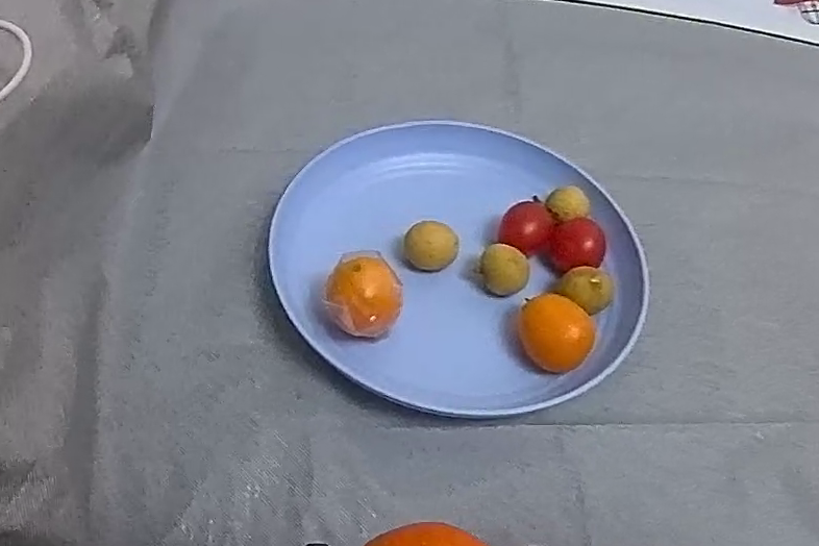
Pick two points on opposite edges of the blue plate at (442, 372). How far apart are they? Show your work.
True size ≈ 19.4 cm
Edge pixels: (268, 238), (648, 302)
Apparent size = √((648 − 268)² + (302 − 238)²) = 385 px
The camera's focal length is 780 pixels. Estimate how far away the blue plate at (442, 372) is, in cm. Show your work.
Distance from the camera = focal length × true size / apparent size = 780 × 19.4 / 385 = 39.3 cm
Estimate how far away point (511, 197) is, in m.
0.43
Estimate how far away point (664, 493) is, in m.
0.35
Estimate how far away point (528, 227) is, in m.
0.40
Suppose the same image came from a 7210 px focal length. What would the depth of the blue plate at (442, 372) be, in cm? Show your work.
Distance from the camera = focal length × true size / apparent size = 7210 × 19.4 / 385 = 363.3 cm
